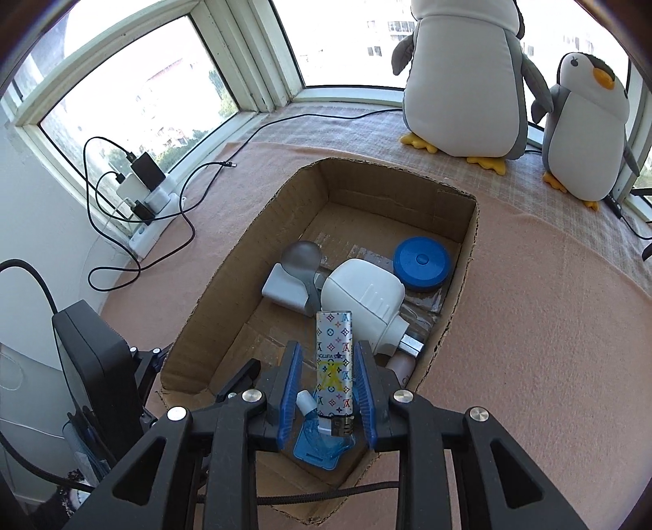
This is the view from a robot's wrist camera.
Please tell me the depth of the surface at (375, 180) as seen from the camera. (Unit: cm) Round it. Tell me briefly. Close to 22 cm.
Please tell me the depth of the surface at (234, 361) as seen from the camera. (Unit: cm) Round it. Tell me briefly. Close to 22 cm.
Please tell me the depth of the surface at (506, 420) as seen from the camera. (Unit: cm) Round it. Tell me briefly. Close to 14 cm.
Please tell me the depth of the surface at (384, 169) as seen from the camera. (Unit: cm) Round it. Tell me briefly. Close to 20 cm.
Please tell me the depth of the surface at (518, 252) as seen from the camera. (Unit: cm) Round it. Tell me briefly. Close to 20 cm.
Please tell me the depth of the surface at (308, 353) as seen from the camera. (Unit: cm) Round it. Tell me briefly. Close to 20 cm.
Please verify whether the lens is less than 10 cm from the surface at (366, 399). Yes.
